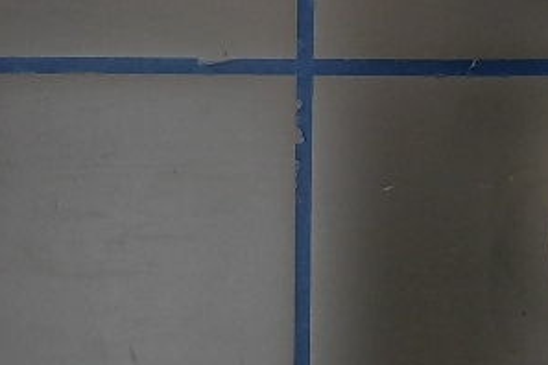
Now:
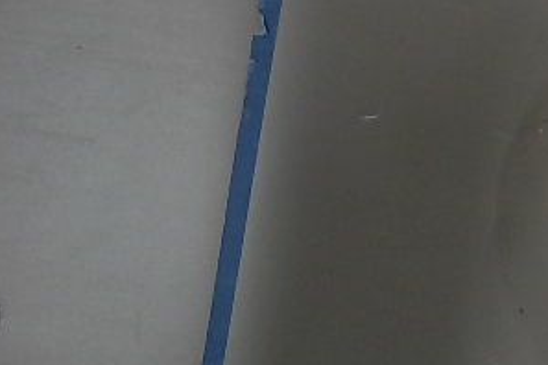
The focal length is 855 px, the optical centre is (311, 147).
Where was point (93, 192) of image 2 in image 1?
[197, 275]
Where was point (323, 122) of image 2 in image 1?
[355, 197]
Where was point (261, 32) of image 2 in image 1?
[300, 141]
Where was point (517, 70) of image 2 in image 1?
[486, 138]
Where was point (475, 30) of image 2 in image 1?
[451, 115]
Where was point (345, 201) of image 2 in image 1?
[380, 252]
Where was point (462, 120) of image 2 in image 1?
[453, 180]
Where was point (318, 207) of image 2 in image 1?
[361, 259]
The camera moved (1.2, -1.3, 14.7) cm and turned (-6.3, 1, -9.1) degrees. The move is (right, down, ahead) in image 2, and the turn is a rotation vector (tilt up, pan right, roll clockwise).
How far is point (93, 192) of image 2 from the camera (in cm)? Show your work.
Match in image 1: (197, 275)
Lens distortion: small
With the camera's turn undone = (197, 275) rotated by (6.3, -1, 9.1) degrees = (172, 160)
Disparity in x = 172 - 93 = 79 px
Pixels from centre = 172 - 311 = -139 px
Depth = (focal length · move right - pixels from centre · move ahead) / disparity = (855 · 1.2 - (-139) · 14.7) / 79 = (1026 - (-2043.3)) / 79 = 3069.3 / 79 = 38.9 cm
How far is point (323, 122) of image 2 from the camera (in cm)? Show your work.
Match in image 1: (355, 197)
Lens distortion: small
With the camera's turn undone = (355, 197) rotated by (6.3, -1, 9.1) degrees = (339, 108)
Disparity in x = 339 - 323 = 16 px
Pixels from centre = 339 - 311 = 28 px
Depth = (focal length · move right - pixels from centre · move ahead) / disparity = (855 · 1.2 - 28 · 14.7) / 16 = (1026 - 411.6) / 16 = 614.4 / 16 = 38.4 cm
